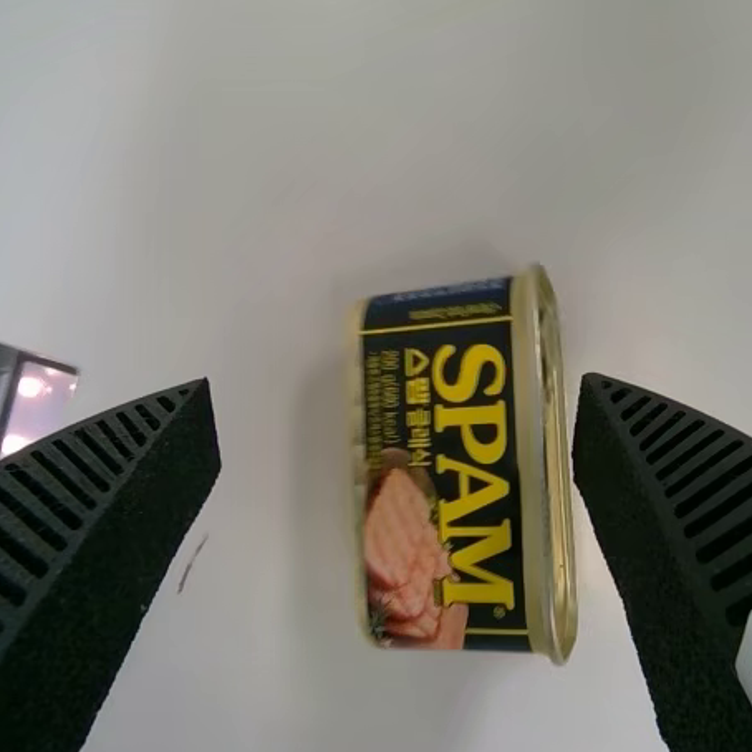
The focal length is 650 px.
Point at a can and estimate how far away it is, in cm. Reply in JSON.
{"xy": [461, 476], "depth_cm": 15.7}
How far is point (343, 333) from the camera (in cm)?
23.4
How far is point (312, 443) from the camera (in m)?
0.232
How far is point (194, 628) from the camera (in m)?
0.233
